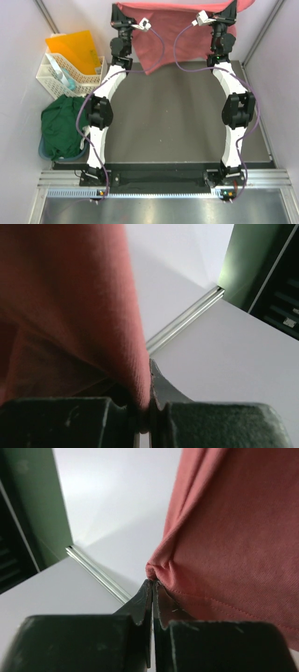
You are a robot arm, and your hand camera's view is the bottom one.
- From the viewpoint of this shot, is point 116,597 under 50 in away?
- yes
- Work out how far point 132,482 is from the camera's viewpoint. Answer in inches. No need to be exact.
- 14 in, roughly.
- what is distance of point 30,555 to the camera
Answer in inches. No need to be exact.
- About 123 in from the camera.
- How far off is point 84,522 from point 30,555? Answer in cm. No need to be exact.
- About 317 cm.
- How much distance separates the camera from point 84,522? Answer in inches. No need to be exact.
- Approximately 22 in.
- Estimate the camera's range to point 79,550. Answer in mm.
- That's 727 mm.
